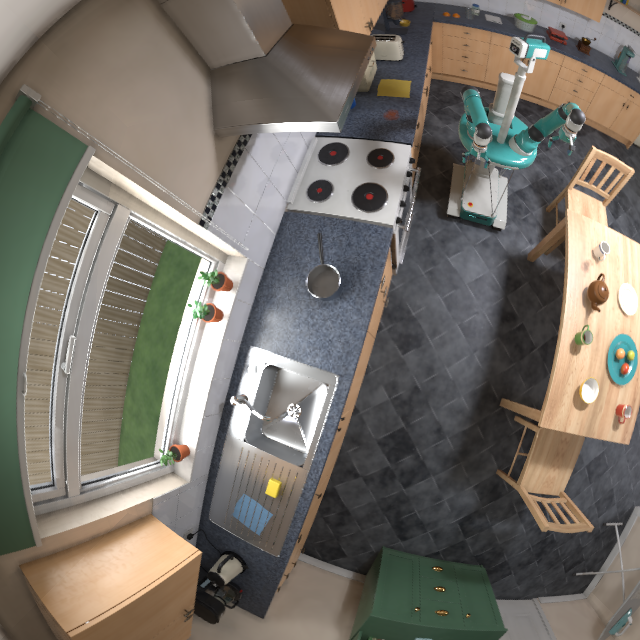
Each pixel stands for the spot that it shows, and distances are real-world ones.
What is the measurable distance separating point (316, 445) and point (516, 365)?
1.648 m

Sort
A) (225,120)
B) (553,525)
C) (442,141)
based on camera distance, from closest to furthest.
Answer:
(225,120), (553,525), (442,141)

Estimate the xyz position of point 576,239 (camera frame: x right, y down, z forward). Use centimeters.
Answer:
(151.8, -47.7, 115.7)

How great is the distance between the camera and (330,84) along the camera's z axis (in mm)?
680

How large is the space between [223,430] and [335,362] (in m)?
0.722

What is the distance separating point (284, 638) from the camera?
1002 mm

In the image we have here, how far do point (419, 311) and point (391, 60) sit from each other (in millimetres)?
2011

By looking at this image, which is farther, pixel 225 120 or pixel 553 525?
pixel 553 525

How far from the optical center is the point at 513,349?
1844mm

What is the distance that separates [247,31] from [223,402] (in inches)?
62.75

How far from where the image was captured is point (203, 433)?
1282 millimetres

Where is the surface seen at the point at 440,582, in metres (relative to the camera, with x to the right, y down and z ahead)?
(0.904, 1.969, 1.354)

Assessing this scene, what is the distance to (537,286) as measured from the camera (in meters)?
1.842

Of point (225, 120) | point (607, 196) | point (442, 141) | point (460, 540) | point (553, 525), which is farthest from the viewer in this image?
point (442, 141)

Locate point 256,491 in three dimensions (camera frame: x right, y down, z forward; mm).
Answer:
(-336, 907, 1296)

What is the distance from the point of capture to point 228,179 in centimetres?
100.5

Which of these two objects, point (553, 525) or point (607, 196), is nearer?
point (553, 525)

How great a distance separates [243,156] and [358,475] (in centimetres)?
225.1

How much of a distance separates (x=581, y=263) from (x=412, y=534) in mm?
2331

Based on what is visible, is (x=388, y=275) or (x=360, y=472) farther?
(x=360, y=472)

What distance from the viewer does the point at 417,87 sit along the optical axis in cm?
140.1

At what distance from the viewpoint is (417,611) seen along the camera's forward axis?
3.471ft

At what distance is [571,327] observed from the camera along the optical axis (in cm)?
112.2
